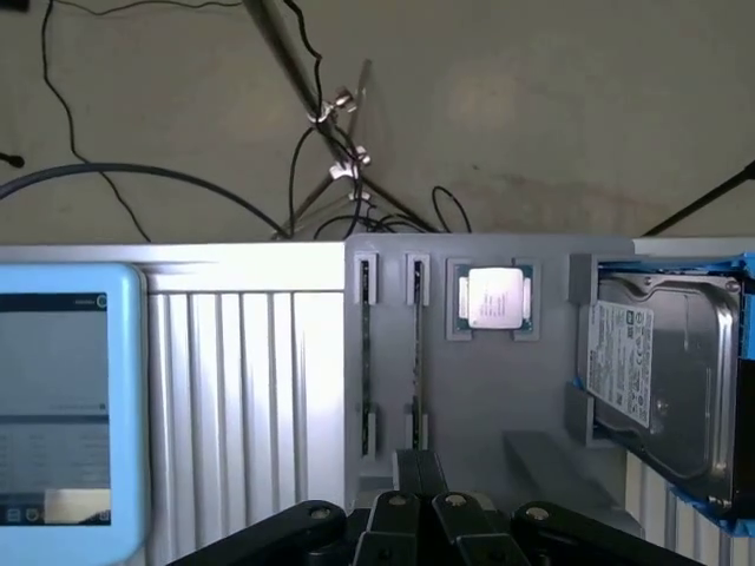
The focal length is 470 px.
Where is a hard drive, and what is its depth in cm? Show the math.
Location: (669, 386)
Edges: (670, 275), (670, 481)
Span in pixels = 481 − 275 = 206 px
True span ≈ 10.0 cm
Distance from the camera = focal length × true span ÷ span in pixels = 470 × 10.0 ÷ 206 = 22.8 cm
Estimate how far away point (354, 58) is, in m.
1.18
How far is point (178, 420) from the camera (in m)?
0.35
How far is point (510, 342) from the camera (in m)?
0.34
